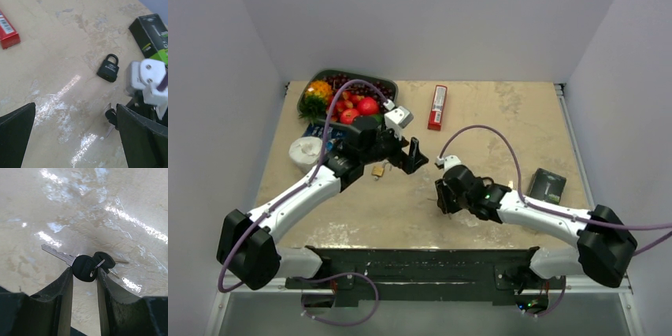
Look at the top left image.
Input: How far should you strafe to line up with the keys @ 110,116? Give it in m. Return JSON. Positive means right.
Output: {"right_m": 0.071}
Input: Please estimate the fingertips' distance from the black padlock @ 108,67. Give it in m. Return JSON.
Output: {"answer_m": 0.267}
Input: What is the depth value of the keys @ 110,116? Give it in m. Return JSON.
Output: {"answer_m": 0.314}
